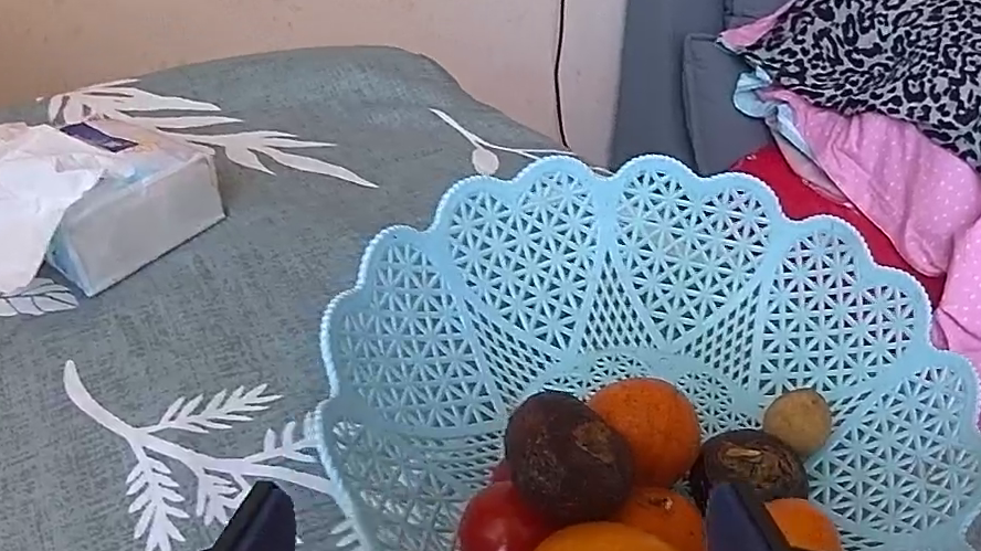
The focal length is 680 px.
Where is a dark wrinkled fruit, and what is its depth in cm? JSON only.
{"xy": [569, 459], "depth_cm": 16.7}
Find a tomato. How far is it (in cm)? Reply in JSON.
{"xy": [497, 539], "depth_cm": 17.1}
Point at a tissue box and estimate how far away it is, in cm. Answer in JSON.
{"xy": [133, 222], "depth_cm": 28.8}
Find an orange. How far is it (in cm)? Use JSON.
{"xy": [646, 428], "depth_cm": 19.7}
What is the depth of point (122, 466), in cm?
21.2
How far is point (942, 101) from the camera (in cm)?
98.2
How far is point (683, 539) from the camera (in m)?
0.17
